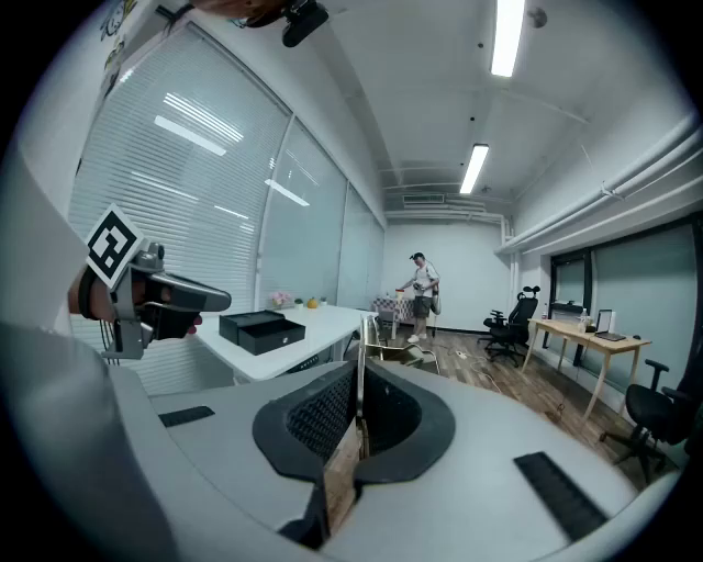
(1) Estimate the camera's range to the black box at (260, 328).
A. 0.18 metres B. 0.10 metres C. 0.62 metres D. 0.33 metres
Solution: C.
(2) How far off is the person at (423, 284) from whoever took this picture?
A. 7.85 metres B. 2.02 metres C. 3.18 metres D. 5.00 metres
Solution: C.
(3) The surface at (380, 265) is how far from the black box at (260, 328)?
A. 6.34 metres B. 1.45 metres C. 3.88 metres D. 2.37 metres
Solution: C.
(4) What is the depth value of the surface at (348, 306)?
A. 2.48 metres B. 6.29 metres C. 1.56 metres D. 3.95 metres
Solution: A.
